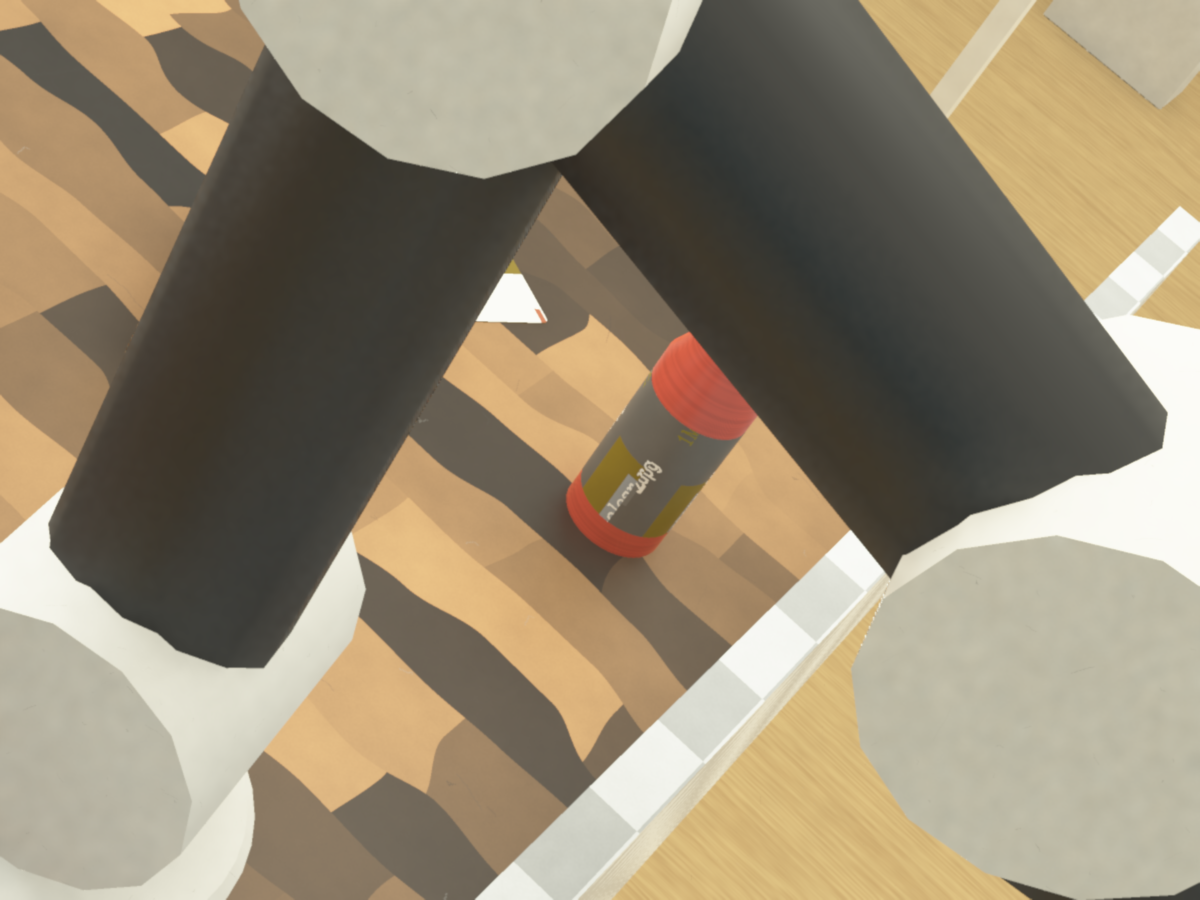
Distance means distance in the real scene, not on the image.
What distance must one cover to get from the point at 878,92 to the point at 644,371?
60.7 centimetres

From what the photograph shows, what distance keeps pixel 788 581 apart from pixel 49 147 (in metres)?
0.41

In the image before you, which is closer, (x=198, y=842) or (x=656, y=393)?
(x=198, y=842)

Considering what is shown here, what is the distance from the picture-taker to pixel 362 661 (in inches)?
32.53

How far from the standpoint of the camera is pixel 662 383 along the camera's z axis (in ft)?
2.94

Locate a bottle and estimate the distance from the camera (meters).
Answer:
(659,452), 0.907 meters

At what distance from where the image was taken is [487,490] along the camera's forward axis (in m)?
0.94

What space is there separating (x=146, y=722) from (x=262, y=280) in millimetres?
143

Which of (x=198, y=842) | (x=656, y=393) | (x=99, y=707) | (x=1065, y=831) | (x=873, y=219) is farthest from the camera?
(x=656, y=393)

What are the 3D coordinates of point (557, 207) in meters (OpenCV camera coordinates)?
(-0.023, -0.134, 1.124)

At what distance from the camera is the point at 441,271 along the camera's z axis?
496 millimetres

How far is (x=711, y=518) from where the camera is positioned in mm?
1001

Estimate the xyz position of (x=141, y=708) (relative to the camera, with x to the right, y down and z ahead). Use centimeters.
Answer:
(-12.8, 7.2, 56.7)

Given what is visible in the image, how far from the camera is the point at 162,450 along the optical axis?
541 millimetres

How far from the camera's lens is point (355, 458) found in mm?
541

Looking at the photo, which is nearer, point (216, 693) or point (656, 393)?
point (216, 693)

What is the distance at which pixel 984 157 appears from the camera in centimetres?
336.5

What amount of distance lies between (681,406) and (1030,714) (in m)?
0.43
